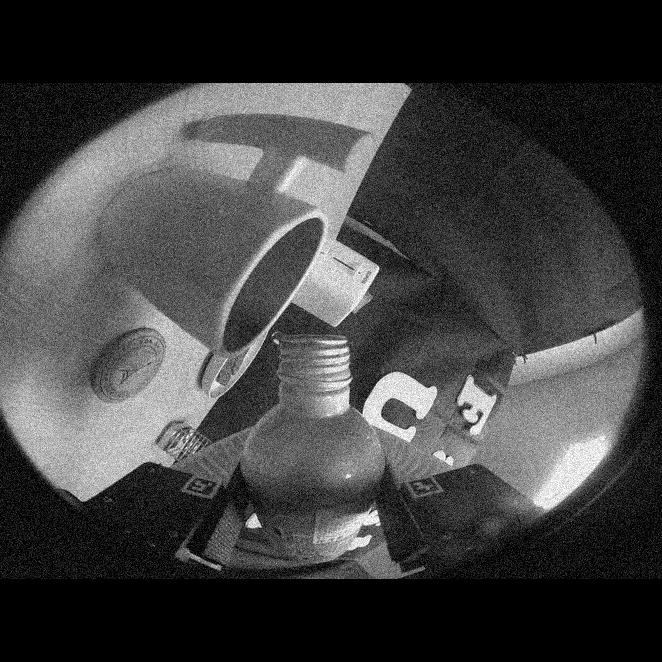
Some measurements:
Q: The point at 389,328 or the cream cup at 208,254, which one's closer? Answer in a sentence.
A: The cream cup at 208,254 is closer to the camera.
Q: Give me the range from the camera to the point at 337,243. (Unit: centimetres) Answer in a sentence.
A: It's about 43.2 centimetres away.
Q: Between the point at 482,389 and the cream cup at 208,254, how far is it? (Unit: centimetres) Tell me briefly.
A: 130.3 centimetres
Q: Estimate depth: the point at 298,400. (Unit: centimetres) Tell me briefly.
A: Looks like 8.3 centimetres.
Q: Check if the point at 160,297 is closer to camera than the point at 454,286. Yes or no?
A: yes
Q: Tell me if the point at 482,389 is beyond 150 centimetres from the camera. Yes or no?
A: no
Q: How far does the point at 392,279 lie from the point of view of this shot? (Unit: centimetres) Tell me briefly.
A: About 90.6 centimetres from the camera.
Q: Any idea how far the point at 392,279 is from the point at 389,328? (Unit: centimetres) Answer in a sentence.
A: The distance is about 24.7 centimetres.
